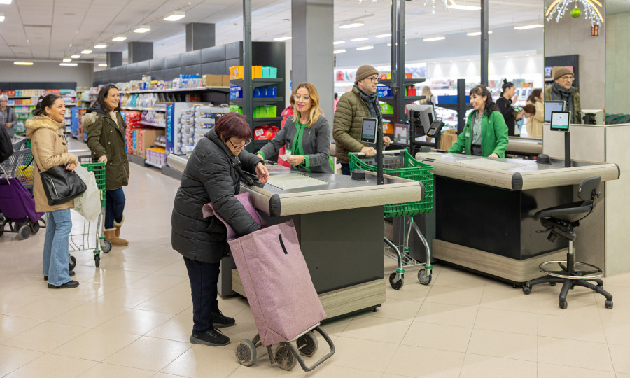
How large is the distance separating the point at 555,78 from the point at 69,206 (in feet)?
14.0

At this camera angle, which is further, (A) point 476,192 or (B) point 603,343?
(A) point 476,192

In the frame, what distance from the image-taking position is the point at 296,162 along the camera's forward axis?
13.6 feet

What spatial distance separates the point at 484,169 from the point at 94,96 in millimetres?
19201

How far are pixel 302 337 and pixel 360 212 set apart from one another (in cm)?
92

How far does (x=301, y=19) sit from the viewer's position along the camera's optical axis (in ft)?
29.5

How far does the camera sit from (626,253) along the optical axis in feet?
16.1

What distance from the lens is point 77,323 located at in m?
3.90

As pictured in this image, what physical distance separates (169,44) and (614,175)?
19033 mm

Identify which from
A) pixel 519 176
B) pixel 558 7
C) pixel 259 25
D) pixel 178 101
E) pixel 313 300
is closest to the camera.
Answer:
pixel 313 300

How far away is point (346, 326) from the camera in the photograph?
12.5 ft

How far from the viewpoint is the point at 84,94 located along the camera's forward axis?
71.9ft

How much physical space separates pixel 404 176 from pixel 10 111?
10.3m

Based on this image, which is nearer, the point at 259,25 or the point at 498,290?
the point at 498,290

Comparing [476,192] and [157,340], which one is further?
[476,192]

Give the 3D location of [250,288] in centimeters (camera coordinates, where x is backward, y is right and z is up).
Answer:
(-303, -33, -52)

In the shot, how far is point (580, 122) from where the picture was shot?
4977 millimetres

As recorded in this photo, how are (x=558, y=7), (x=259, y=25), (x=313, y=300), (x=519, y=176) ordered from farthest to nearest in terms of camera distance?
(x=259, y=25) → (x=558, y=7) → (x=519, y=176) → (x=313, y=300)

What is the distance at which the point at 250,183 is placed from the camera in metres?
3.61

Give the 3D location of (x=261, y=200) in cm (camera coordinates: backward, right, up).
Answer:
(-341, -31, -7)

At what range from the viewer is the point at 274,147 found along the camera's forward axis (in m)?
4.59

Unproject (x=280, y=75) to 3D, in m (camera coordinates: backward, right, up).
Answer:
(-8.84, -0.53, 1.72)

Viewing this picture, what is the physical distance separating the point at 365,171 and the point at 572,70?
2339mm
